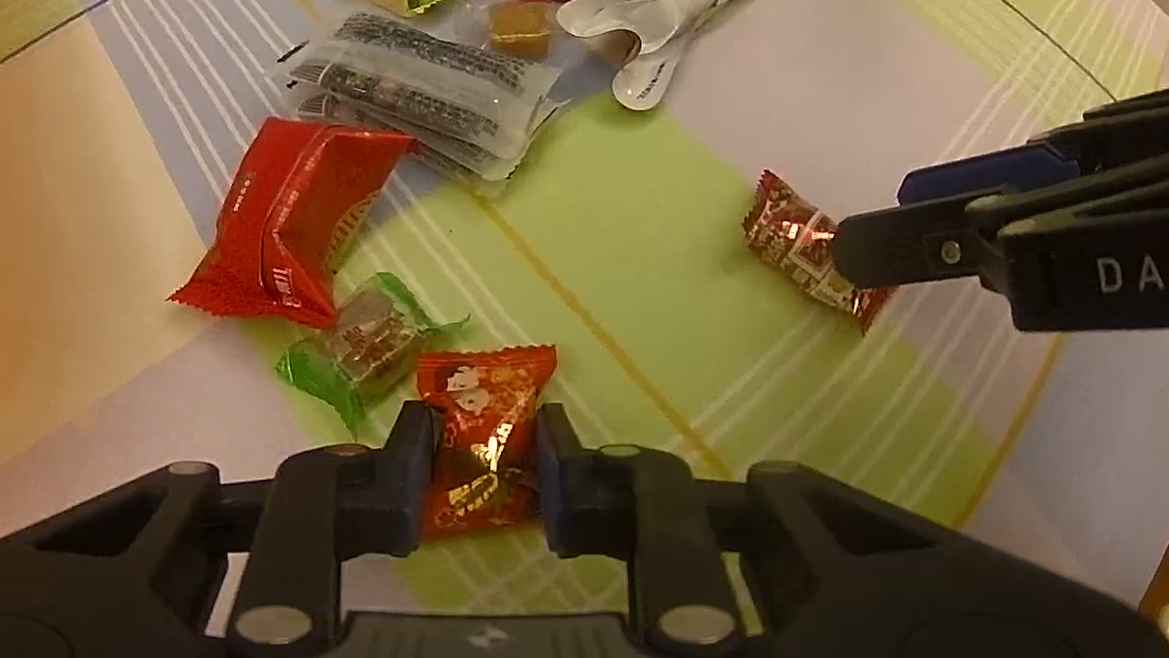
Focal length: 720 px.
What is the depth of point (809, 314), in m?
0.192
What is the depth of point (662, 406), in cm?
17.8
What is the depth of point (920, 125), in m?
0.234
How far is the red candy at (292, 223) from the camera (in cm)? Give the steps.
Actual size: about 5.3 cm
Opposite edges: (249, 316), (338, 126)
Apparent size = sqrt((338 - 249)^2 + (316 - 126)^2) = 210 px
Distance = focal length * actual size / apparent size = 720 * 5.3 / 210 = 18.2 cm
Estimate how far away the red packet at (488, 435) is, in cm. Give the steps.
Actual size: about 4.0 cm
Opposite edges: (486, 352), (492, 527)
Apparent size = sqrt((492 - 486)^2 + (527 - 352)^2) = 175 px
Distance = focal length * actual size / apparent size = 720 * 4.0 / 175 = 16.5 cm
